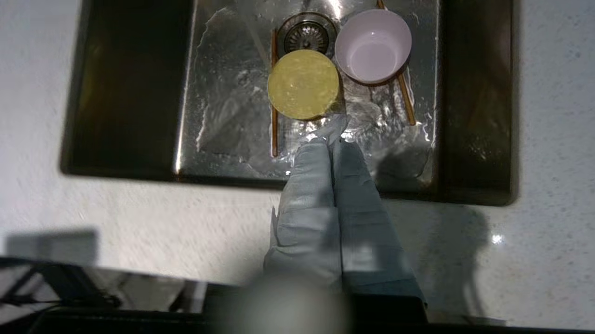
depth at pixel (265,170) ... 53cm
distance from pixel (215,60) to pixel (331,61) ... 23cm
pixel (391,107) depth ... 51cm
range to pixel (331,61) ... 54cm
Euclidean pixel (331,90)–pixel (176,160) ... 31cm
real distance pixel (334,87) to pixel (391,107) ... 10cm
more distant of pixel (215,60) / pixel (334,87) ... pixel (215,60)
